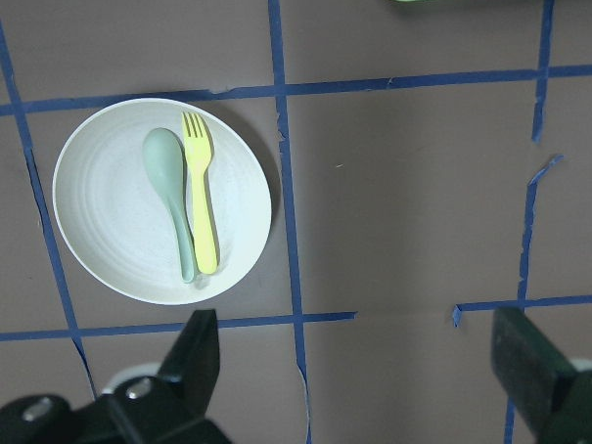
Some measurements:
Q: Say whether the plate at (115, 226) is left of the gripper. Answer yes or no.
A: yes
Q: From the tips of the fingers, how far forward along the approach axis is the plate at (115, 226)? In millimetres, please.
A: 284
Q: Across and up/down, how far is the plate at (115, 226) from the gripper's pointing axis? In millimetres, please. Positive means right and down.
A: (-220, 39)
